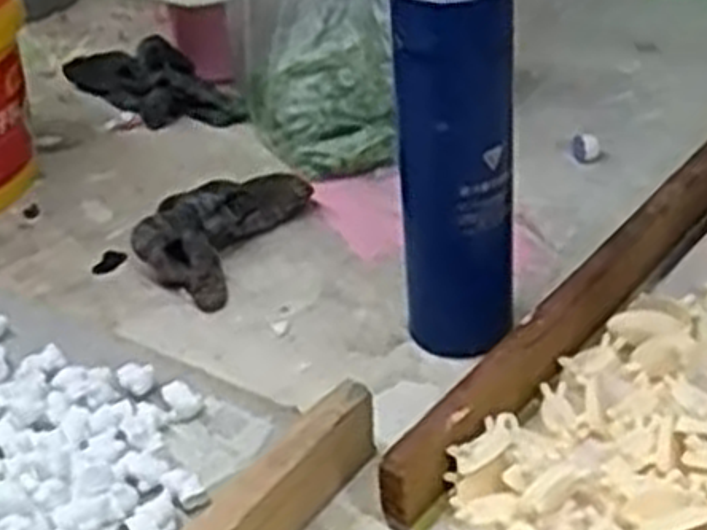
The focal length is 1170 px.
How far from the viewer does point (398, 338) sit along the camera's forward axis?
28.13 inches

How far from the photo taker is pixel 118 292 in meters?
0.781

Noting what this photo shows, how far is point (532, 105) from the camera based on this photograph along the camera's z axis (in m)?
0.944

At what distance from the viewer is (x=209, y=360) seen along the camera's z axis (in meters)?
0.707

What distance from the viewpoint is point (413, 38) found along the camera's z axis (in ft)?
1.947

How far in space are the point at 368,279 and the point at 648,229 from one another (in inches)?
7.18

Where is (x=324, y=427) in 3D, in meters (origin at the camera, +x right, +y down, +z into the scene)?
(-0.015, 0.081, 0.587)

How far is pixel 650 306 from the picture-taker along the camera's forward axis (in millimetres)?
674

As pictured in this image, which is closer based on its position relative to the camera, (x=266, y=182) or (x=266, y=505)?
(x=266, y=505)

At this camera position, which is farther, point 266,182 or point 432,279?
point 266,182

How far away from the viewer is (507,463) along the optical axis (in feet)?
1.900

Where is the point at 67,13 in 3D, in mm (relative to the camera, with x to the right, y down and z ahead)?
(-284, -251, 1177)

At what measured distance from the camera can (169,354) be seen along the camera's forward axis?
2.334 feet

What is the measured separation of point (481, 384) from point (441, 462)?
0.051m

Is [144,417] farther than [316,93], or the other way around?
[316,93]

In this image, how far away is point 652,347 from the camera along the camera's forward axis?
0.647m

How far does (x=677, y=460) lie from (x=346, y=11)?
1.525 feet

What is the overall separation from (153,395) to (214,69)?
0.407 m

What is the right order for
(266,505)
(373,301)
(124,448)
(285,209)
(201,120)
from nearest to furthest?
(266,505), (124,448), (373,301), (285,209), (201,120)

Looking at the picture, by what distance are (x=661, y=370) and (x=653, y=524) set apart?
11.5 cm

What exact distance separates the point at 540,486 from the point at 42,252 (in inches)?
16.54

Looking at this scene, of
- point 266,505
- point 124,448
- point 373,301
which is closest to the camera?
point 266,505

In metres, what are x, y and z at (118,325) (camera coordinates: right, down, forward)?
(-0.148, 0.038, 0.745)
